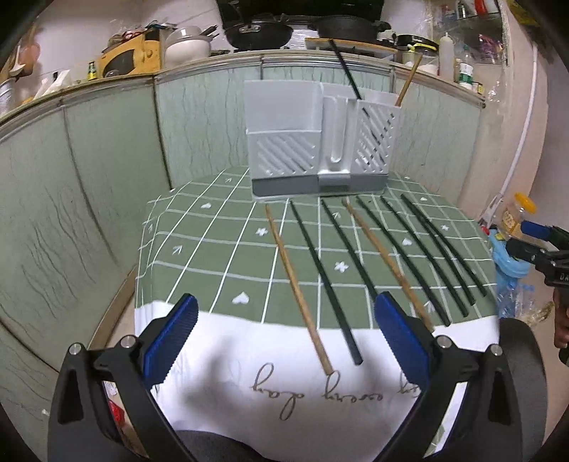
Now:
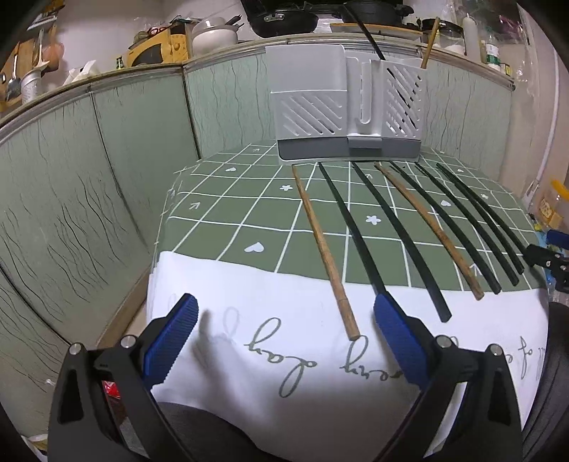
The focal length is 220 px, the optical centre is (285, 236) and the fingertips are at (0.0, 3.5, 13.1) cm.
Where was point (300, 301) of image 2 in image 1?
[285, 347]
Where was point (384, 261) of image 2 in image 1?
[351, 308]
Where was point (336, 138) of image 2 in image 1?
[307, 176]
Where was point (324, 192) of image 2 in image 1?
[296, 237]
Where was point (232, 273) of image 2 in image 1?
[225, 324]
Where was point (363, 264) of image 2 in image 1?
[334, 310]
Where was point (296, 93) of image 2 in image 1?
[271, 134]
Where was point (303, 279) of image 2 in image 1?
[285, 328]
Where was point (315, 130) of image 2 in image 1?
[288, 169]
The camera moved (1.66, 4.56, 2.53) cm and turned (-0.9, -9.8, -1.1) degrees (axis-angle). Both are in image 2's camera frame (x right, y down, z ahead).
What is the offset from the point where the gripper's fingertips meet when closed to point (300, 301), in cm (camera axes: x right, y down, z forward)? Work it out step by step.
Match in image 1: (285, 347)
Lens distortion: too large to triangulate
Estimated depth: about 13.3 cm
Right of the camera: about 1.0 cm
Down from the camera: about 4.1 cm
From the fingertips = (right, down, depth) - fingertips = (1.0, 4.1, 13.3) - (0.0, 3.5, 13.1) = (1.0, 0.6, 0.2) cm
Between the fingers? yes
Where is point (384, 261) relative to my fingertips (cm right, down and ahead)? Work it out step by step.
Match in image 1: (351, 308)
Lens distortion: too large to triangulate
Estimated depth: about 15.2 cm
Right of the camera: about 7.5 cm
Down from the camera: about 1.8 cm
From the fingertips = (right, down, depth) - fingertips = (7.5, 1.8, 15.2) - (0.0, 3.5, 13.1) = (7.5, -1.7, 2.1) cm
Between the fingers? no
